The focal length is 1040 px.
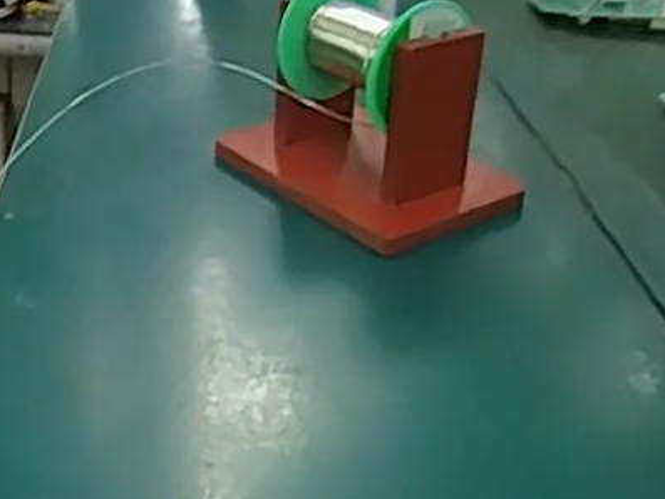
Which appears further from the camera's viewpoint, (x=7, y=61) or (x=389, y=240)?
(x=7, y=61)

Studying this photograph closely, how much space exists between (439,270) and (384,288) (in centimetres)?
3.3

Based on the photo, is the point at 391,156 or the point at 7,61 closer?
the point at 391,156

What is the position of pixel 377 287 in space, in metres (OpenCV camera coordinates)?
(0.020, 0.017, 0.473)

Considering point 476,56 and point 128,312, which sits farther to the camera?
point 476,56

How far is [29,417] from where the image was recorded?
0.361 meters

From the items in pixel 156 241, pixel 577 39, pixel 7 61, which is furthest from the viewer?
pixel 7 61

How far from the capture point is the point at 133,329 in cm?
41.4

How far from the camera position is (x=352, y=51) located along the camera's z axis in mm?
527

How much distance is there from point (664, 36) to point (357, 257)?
19.51 inches

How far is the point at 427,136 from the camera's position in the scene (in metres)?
0.505

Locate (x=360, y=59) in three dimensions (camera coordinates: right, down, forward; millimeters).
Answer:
(14, -96, 526)

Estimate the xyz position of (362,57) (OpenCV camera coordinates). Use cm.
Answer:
(1.5, -9.7, 52.5)

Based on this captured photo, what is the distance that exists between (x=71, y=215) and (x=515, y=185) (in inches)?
8.89

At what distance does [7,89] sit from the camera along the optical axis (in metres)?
1.057

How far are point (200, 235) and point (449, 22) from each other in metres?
0.156

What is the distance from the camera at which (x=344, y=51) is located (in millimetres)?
530

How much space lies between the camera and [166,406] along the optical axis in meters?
0.372

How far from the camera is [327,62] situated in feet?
1.776

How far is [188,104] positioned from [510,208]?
0.203 meters

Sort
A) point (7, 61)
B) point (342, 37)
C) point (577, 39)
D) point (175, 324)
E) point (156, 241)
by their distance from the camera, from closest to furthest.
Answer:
point (175, 324) < point (156, 241) < point (342, 37) < point (577, 39) < point (7, 61)

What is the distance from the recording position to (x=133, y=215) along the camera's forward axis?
501mm

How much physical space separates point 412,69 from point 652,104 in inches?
11.93
